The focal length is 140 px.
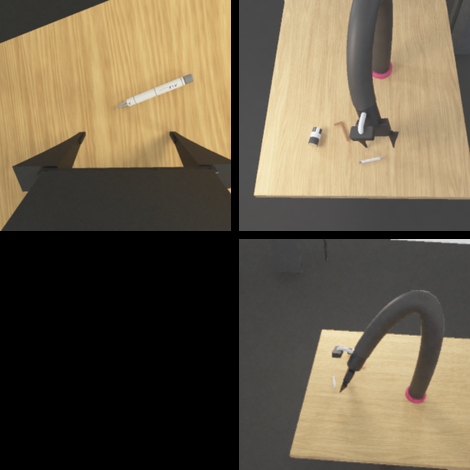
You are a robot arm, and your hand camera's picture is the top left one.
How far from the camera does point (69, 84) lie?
204mm

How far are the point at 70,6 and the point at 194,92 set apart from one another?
130.8cm

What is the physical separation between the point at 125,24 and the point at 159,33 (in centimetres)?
4.2

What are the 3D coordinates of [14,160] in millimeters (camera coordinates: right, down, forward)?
(-163, 73, 255)

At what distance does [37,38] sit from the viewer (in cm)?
22.1

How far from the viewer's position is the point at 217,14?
5.11 inches

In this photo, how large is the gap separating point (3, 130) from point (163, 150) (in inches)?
10.22

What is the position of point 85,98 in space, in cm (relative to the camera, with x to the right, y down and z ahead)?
(-3.8, -2.1, 19.4)

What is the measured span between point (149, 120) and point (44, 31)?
0.19 metres

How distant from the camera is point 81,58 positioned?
0.634ft

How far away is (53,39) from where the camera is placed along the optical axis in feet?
0.69

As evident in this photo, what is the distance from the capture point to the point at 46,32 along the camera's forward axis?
0.704 ft

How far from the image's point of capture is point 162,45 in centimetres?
15.2

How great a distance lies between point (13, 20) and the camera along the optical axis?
135.4cm

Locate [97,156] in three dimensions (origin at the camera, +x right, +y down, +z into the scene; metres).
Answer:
(-0.022, 0.053, 0.191)

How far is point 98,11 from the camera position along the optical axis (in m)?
0.18
